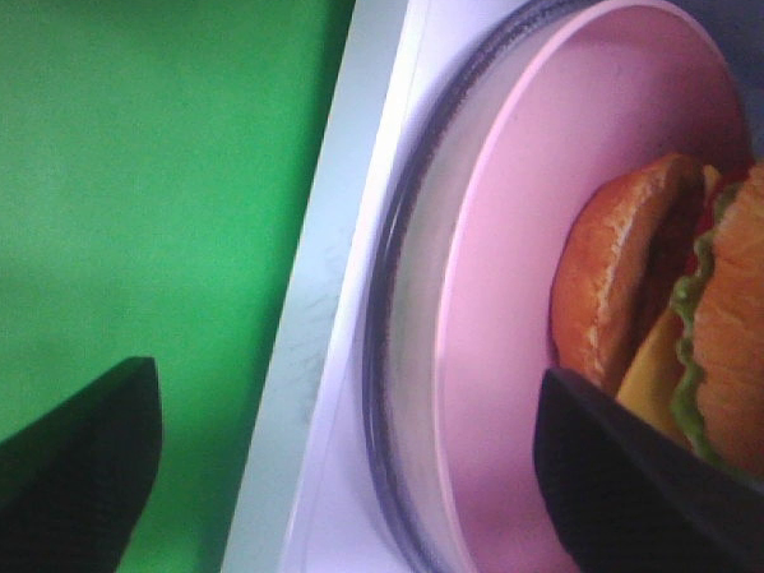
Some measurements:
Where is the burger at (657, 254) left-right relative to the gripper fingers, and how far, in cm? 10.1 cm right
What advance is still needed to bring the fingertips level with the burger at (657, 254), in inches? 3.7 in
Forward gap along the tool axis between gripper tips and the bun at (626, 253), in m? 0.086 m
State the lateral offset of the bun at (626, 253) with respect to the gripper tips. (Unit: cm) 8.8 cm right
